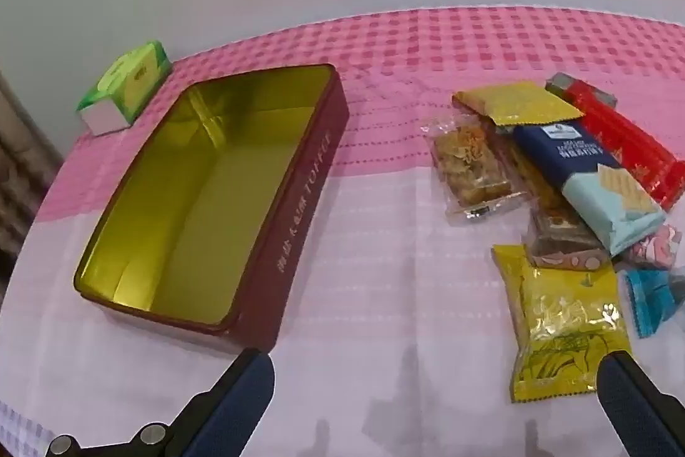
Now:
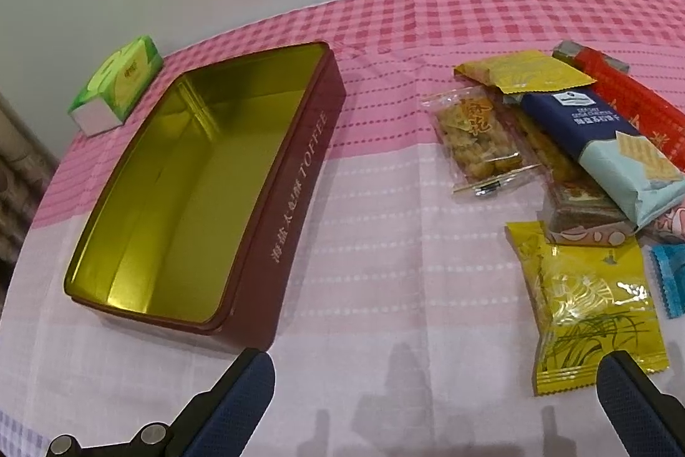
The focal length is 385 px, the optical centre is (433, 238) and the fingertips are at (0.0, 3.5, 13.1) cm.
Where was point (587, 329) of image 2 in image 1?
[561, 345]
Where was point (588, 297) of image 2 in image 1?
[563, 315]
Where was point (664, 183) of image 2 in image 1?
[639, 215]
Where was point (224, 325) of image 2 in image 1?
[232, 328]
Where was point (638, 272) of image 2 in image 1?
[612, 294]
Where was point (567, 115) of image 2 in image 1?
[553, 147]
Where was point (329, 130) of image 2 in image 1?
[333, 149]
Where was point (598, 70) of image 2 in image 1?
[587, 103]
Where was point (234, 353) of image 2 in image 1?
[235, 355]
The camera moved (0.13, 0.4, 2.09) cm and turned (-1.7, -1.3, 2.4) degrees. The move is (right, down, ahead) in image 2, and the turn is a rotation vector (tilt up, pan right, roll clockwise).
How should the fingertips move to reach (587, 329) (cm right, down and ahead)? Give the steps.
In image 1: (561, 345)
Lens distortion: too large to triangulate
Depth by eye ≈ 17.3 cm
Right of the camera ≈ 7.5 cm
Down from the camera ≈ 4.4 cm
From the fingertips = (right, down, depth) - fingertips = (7.5, 4.4, 17.3) - (0.0, 3.5, 13.1) = (7.5, 0.9, 4.2) cm
Between the fingers? no
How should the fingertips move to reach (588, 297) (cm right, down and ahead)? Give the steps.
In image 1: (563, 315)
Lens distortion: too large to triangulate
Depth by eye ≈ 17.8 cm
Right of the camera ≈ 7.7 cm
Down from the camera ≈ 2.9 cm
From the fingertips = (right, down, depth) - fingertips = (7.7, 2.9, 17.8) - (0.0, 3.5, 13.1) = (7.7, -0.6, 4.7) cm
Between the fingers? no
